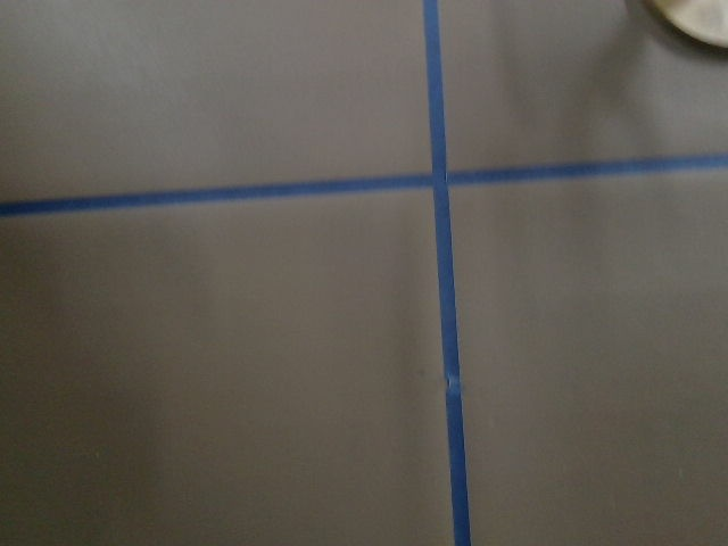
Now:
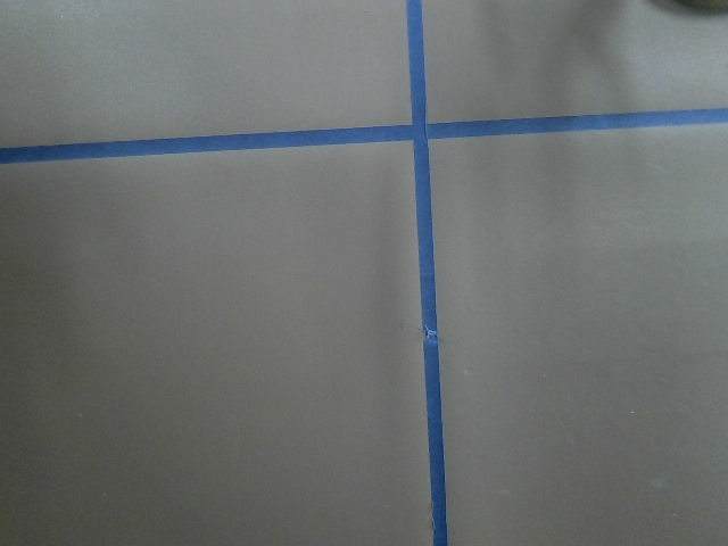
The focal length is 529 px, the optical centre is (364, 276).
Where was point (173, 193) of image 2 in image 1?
[200, 241]
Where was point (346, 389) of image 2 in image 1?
[364, 442]
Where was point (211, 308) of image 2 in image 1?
[230, 354]
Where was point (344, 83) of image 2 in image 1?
[365, 136]
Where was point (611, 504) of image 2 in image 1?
out of view
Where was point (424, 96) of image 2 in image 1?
[444, 146]
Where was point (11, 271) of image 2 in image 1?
[47, 314]
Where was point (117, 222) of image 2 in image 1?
[147, 268]
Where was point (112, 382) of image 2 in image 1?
[131, 427]
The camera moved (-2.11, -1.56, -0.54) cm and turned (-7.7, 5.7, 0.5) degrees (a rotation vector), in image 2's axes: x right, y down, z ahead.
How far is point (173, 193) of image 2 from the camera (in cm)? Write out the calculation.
Same point in image 1: (200, 241)
Lens distortion: small
Corrected for the turn = (200, 241) rotated by (7.7, -5.7, -0.5) degrees = (136, 168)
Shift in x = 136 - 173 = -37 px
Pixels from centre = 136 - 364 = -228 px
Depth = (focal length * move right - pixels from centre * move ahead) / shift = (529 * (-2.11) - (-228) * (-0.54)) / (-37) = (-1116.19 - 123.12) / (-37) = -1239.31 / (-37) = 33.5 cm
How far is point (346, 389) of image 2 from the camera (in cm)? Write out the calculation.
Same point in image 1: (364, 442)
Lens distortion: small
Corrected for the turn = (364, 442) rotated by (7.7, -5.7, -0.5) degrees = (313, 367)
Shift in x = 313 - 346 = -33 px
Pixels from centre = 313 - 364 = -51 px
Depth = (focal length * move right - pixels from centre * move ahead) / shift = (529 * (-2.11) - (-51) * (-0.54)) / (-33) = (-1116.19 - 27.54) / (-33) = -1143.73 / (-33) = 34.7 cm
